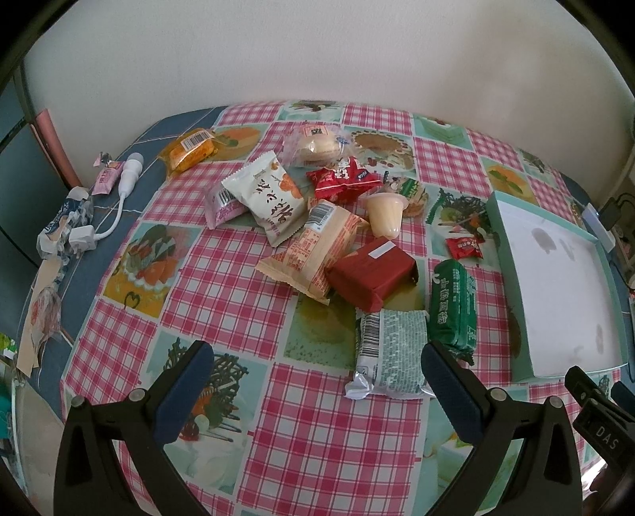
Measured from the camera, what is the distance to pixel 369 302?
0.17m

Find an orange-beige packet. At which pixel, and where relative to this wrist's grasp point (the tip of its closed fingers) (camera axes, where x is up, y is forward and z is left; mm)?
(318, 250), offset (52, 58, -2)

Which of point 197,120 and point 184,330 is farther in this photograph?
point 197,120

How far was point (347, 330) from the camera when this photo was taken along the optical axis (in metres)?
0.19

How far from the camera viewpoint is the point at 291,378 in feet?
0.56

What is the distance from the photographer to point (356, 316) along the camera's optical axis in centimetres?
18.5

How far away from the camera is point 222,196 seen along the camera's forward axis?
0.23 meters

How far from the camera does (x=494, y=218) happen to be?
22.9 centimetres

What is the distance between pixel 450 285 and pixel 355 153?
23.8 cm

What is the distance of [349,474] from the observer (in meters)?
0.13

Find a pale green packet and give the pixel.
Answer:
(391,353)

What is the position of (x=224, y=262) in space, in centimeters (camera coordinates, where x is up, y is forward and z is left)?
(1.0, 22.8, 9.1)

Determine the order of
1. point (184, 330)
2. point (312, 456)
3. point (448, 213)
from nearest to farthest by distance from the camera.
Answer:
point (312, 456) → point (184, 330) → point (448, 213)

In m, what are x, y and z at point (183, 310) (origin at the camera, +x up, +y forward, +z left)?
(-0.036, 0.202, 0.124)

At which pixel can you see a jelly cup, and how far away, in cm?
(385,212), 21.5 cm

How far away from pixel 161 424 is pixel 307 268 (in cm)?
14.7

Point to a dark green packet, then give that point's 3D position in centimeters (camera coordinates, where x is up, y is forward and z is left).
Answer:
[455,306], at (-2.5, 15.6, -10.1)

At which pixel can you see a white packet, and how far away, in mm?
[270,195], 226 mm

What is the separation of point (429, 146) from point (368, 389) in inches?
14.20

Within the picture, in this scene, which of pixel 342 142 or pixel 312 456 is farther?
pixel 342 142

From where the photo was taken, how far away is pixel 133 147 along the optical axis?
1.373ft

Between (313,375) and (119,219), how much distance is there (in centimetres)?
35.4

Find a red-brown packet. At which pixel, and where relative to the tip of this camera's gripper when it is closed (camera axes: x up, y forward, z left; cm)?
[373, 274], offset (3.3, 4.3, -4.2)
